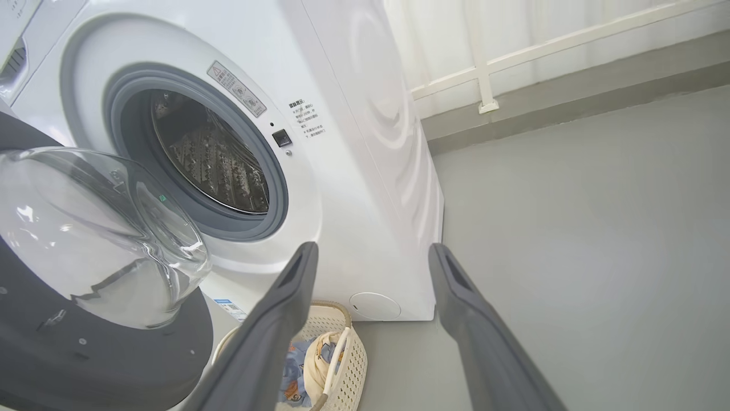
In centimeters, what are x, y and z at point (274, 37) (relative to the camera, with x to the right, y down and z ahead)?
(-9.6, -20.4, 29.5)

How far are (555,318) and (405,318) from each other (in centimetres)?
28.5

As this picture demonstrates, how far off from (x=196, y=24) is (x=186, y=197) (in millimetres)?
398

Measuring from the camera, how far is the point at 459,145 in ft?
3.731

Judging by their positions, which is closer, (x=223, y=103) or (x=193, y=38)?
(x=193, y=38)

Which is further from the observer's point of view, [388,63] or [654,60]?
[654,60]

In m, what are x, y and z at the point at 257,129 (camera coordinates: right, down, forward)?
(-0.152, -0.142, 0.400)

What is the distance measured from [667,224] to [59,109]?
1.160 m

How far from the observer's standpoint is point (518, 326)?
53.0 cm

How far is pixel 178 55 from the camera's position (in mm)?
354

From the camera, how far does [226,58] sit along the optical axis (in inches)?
13.39

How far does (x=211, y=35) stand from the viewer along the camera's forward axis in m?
0.308

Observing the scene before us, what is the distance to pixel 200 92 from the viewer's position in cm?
38.0

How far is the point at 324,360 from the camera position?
20.37 inches

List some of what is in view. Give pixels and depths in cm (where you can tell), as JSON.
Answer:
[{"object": "glass bowl", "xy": [96, 240]}, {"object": "white railing", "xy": [514, 63], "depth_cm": 101.8}]

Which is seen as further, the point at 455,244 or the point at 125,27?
the point at 455,244

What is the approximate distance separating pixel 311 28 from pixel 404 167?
298 mm

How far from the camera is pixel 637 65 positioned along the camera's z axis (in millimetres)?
918
